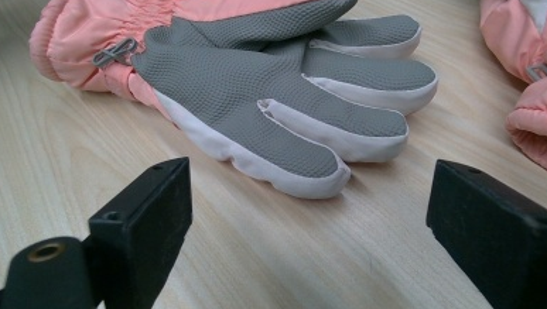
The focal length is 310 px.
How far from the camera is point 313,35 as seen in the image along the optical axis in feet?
0.54

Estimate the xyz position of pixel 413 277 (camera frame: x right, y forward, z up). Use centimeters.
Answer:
(5.6, 12.2, -4.9)

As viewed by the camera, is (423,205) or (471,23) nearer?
(423,205)

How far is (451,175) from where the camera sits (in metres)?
0.08

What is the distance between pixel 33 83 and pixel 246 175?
0.565 ft

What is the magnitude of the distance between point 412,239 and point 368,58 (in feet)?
0.30

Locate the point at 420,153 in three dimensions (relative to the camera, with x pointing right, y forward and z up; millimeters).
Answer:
(74, 153, 1)

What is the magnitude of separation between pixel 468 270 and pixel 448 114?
0.363 feet

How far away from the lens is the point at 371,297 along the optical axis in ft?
0.39

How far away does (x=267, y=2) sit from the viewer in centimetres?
15.2

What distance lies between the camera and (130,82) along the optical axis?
0.17 m

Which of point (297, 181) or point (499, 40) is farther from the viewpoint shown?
point (499, 40)

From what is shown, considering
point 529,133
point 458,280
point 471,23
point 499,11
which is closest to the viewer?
point 458,280

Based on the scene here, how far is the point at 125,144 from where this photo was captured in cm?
17.4

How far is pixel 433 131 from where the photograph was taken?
0.16 metres

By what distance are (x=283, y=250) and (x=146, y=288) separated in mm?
74

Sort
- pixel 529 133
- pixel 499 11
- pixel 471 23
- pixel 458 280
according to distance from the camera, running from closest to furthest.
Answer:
pixel 458 280 → pixel 529 133 → pixel 499 11 → pixel 471 23

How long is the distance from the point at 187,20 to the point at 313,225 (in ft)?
0.41

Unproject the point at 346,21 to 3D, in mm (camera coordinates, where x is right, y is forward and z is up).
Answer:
(41, 171, 75)

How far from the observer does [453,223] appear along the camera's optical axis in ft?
0.27

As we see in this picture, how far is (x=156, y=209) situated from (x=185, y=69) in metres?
0.10

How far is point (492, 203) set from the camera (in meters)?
0.07

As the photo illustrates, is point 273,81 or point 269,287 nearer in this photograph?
point 269,287
